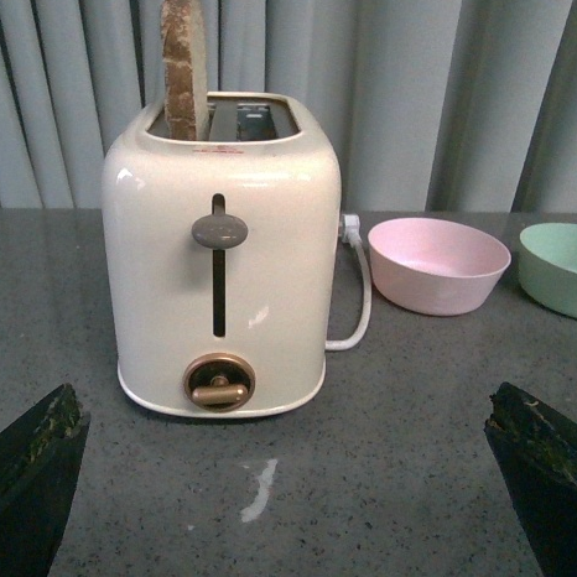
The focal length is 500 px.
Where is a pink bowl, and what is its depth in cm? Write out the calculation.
Pixel: (420, 276)
Opposite edges: (371, 256), (499, 278)
Apparent span = √((499 - 371)² + (278 - 256)²) = 130 px
Physical span ≈ 10.0 cm
Distance from the camera = focal length · physical span / apparent span = 500 · 10.0 / 130 = 38.5 cm
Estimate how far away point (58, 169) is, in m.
0.590
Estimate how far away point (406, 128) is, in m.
0.569
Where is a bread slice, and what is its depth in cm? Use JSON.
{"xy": [182, 39], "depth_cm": 27.2}
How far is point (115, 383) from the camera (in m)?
0.332
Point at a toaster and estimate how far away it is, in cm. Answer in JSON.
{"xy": [222, 224], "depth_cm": 21.1}
